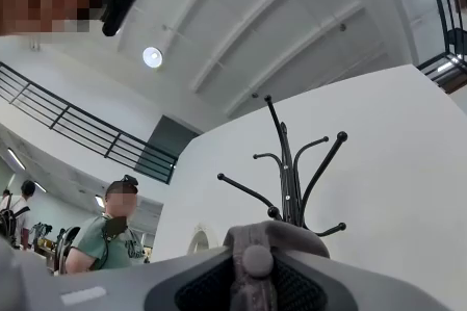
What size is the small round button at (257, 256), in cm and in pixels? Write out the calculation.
Real span ≈ 2.1 cm
Edge pixels: (257, 244), (257, 278)
Span in the image = 278 - 244 = 34 px
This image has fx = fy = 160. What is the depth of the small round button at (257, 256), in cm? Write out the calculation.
Distance = focal length × real span / span in the image = 160 × 2.1 / 34 = 9.9 cm
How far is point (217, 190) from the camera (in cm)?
140.9
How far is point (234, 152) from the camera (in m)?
1.480
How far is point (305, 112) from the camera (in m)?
0.969
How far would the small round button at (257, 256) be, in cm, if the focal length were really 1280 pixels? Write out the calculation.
Distance = focal length × real span / span in the image = 1280 × 2.1 / 34 = 79.1 cm
